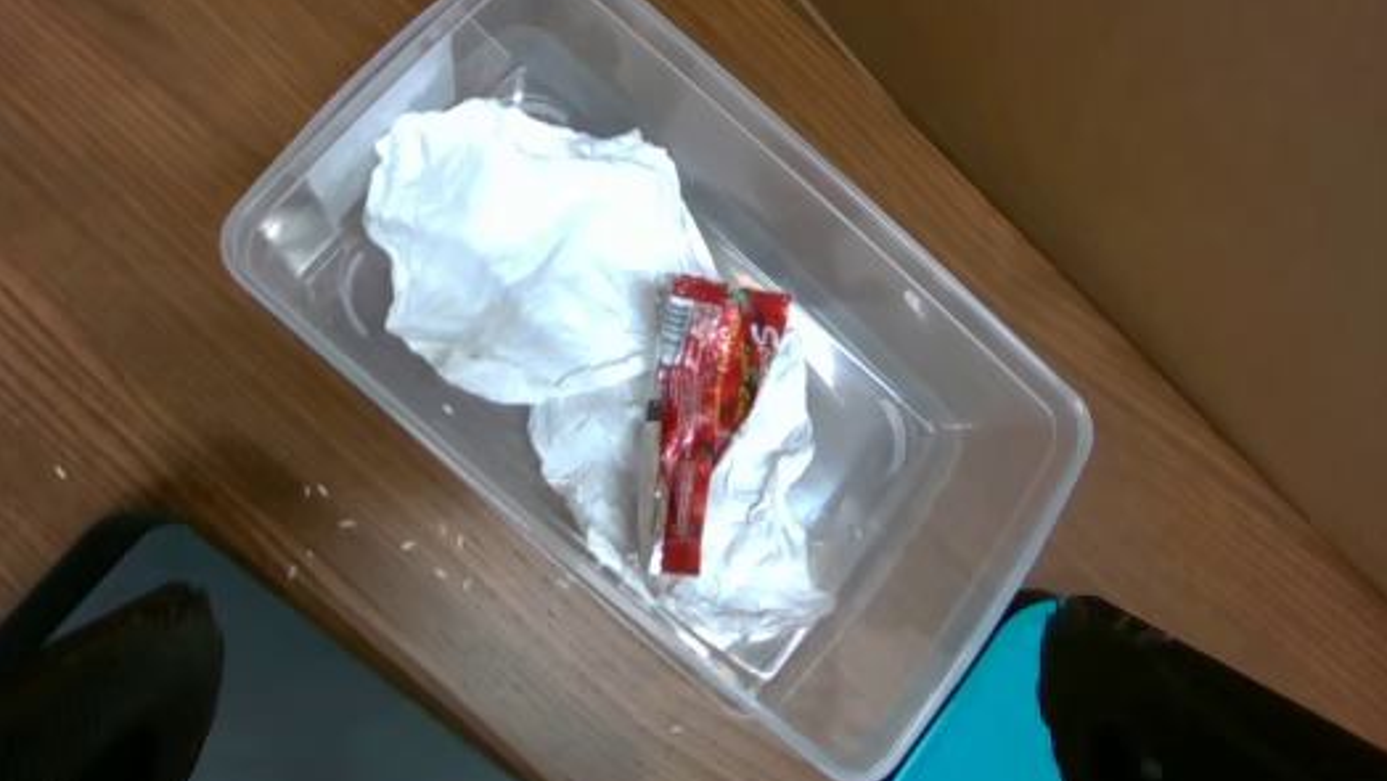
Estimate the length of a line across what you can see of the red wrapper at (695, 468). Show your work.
Actual size ≈ 13.3 cm
Opposite edges: (676, 572), (731, 286)
Size in the image = √((731 − 676)² + (572 − 286)²) = 291 px
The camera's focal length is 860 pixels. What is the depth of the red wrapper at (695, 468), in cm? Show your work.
Distance from the camera = focal length × actual size ÷ size in the image = 860 × 13.3 ÷ 291 = 39.3 cm
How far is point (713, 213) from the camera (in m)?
0.44
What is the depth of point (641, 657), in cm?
40.8
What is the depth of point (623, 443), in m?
0.40
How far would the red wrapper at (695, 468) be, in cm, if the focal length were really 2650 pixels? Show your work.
Distance from the camera = focal length × actual size ÷ size in the image = 2650 × 13.3 ÷ 291 = 121.1 cm
